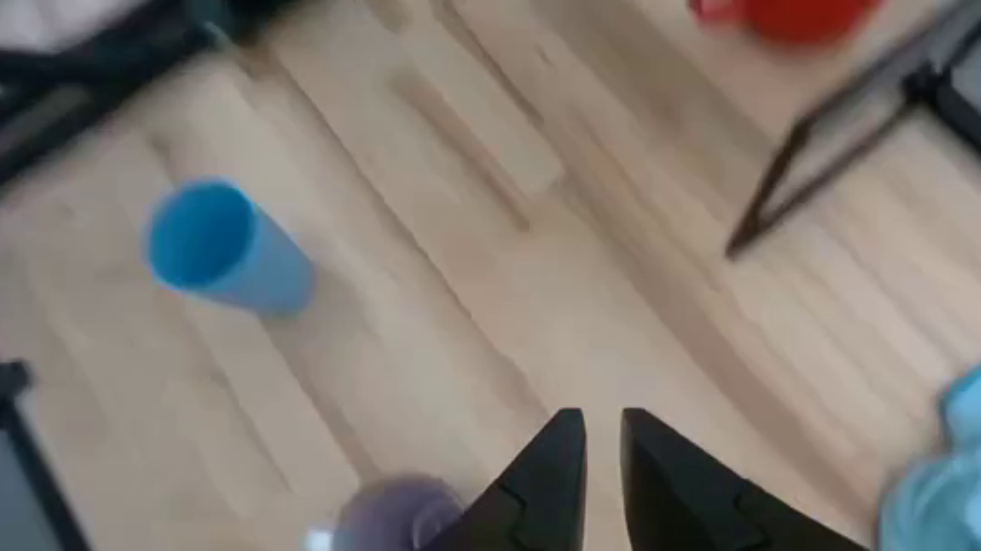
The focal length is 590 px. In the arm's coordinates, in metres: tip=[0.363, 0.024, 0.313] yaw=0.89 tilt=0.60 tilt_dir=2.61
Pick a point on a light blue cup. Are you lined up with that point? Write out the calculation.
Light blue cup: at (262, 280)
Spot straight below the gripper: (615, 460)
Gap right in the picture ~ -0.241 m
Gap up in the picture ~ 0.118 m
Picture right, in the arm's axes = (cos(yaw), sin(yaw)) = (cos(0.89), sin(0.89)) = (0.629, 0.777)
Picture up, in the arm's axes = (-sin(yaw), cos(yaw)) = (-0.777, 0.629)
Move = gap right * picture right + gap up * picture up = -0.241 * (0.629, 0.777) + 0.118 * (-0.777, 0.629) = (-0.243, -0.113) m
Target = tip + move = (0.363, 0.024) + (-0.243, -0.113) = (0.120, -0.089) m
Distance to move = sqrt((-0.243)**2 + (-0.113)**2) = 0.268 m
Lined up (within 0.02 m)? 0.268 >= 0.02, so no
